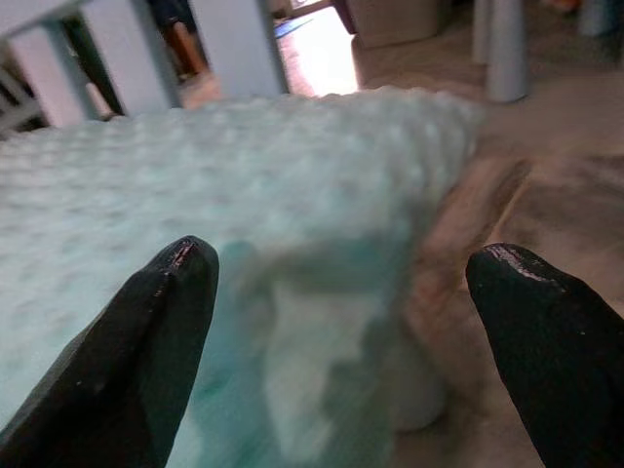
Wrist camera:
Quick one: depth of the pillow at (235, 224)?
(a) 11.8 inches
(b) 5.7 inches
(b) 5.7 inches
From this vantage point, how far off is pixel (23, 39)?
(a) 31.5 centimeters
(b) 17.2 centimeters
(a) 31.5 centimeters
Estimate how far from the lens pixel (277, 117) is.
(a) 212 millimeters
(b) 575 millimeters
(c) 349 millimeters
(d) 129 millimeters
(a) 212 millimeters
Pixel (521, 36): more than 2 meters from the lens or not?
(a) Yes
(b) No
(b) No
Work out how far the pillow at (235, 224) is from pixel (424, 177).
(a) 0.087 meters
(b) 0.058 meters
(a) 0.087 meters
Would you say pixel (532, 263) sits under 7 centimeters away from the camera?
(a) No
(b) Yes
(a) No
